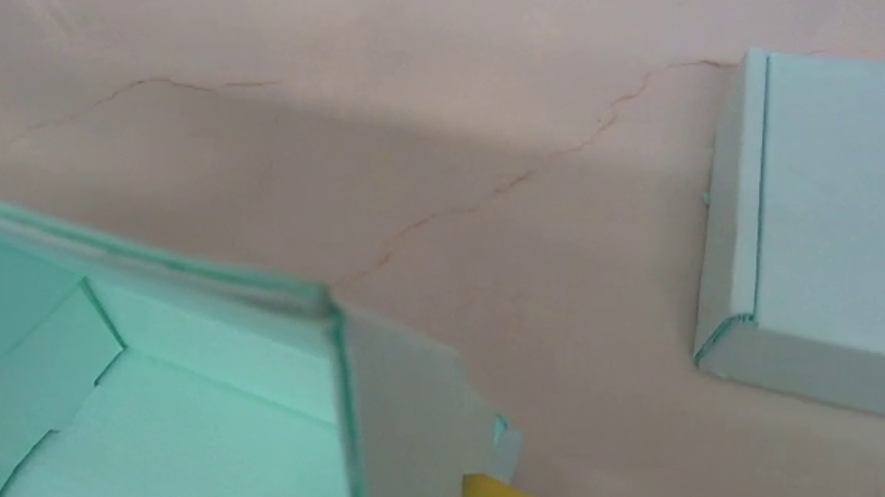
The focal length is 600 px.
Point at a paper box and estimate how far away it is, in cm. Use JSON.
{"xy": [816, 299], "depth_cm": 16.2}
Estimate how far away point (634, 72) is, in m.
0.25
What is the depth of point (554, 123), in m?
0.25
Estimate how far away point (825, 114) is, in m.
0.19
